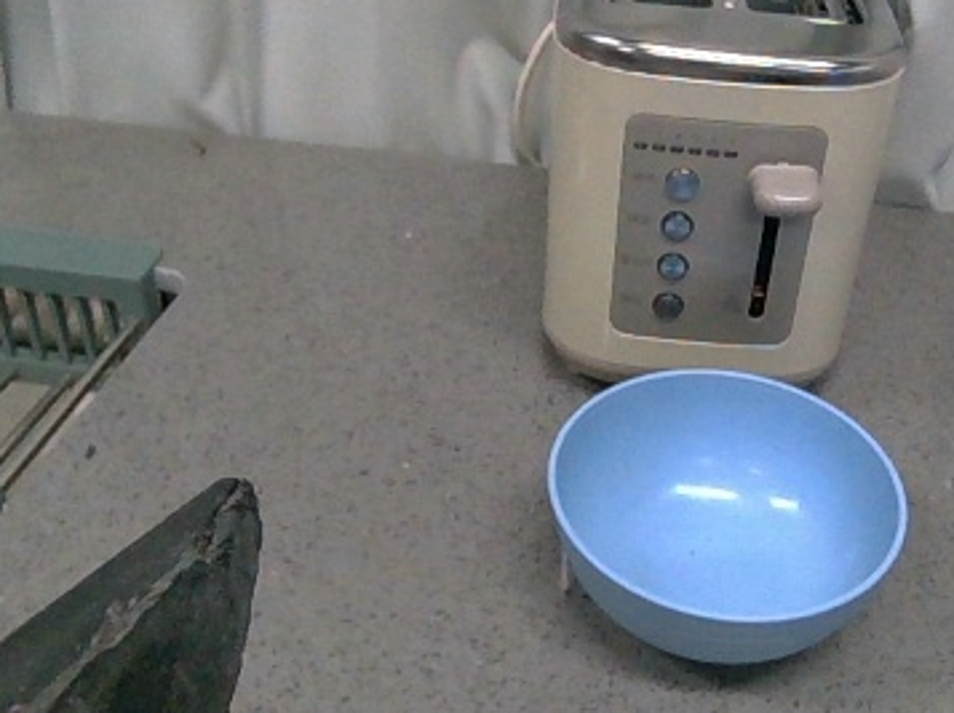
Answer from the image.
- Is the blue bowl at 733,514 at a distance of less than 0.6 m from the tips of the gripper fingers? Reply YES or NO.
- YES.
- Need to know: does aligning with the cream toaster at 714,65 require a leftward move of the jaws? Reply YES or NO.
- NO.
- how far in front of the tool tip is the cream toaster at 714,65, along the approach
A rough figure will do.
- Roughly 35 cm.
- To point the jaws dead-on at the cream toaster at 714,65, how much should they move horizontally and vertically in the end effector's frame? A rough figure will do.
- Right by 4 cm, then down by 6 cm.
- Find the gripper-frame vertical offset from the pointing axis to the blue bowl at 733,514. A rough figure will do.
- Down by 23 cm.
